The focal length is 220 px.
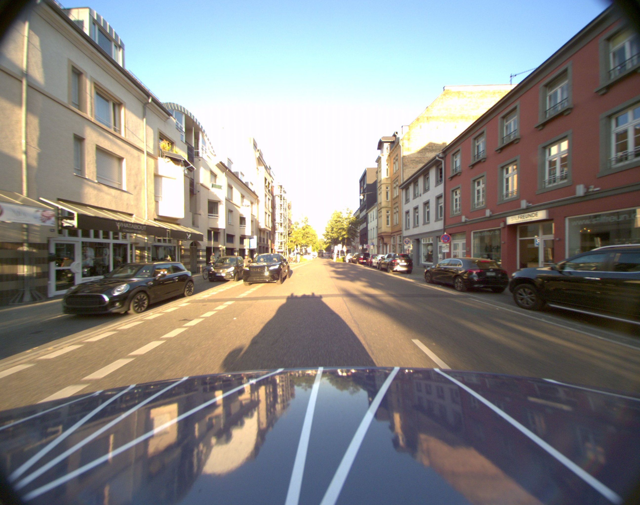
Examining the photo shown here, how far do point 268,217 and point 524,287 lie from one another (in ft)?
119

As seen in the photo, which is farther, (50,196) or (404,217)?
(404,217)

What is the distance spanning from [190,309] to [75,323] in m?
2.66

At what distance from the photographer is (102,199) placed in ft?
33.4

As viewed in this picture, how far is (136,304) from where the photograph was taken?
6.32 meters

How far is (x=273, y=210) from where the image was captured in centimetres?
4800

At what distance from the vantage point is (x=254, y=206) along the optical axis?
111ft

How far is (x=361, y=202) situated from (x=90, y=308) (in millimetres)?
54229

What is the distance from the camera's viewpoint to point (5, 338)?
194 inches

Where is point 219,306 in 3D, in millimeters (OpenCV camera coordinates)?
(-3377, 1722, 7470)

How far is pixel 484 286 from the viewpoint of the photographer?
870 cm

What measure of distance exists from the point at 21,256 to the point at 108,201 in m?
4.05

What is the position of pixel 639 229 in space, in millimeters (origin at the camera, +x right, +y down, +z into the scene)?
(11031, -895, 7785)

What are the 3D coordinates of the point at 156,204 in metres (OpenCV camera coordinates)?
(-9.87, -3.03, 13.49)

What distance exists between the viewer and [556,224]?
9.56 m

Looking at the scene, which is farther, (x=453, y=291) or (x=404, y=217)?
(x=404, y=217)

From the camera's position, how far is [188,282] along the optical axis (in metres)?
8.70

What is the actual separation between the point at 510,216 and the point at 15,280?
20526 millimetres

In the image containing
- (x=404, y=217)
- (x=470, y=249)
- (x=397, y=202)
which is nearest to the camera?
(x=470, y=249)

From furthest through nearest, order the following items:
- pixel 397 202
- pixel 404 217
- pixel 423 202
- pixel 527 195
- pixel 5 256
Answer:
1. pixel 397 202
2. pixel 404 217
3. pixel 423 202
4. pixel 527 195
5. pixel 5 256

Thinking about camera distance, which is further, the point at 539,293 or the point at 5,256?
the point at 5,256

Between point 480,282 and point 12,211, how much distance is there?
1512 cm

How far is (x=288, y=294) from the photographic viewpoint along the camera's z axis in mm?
9196
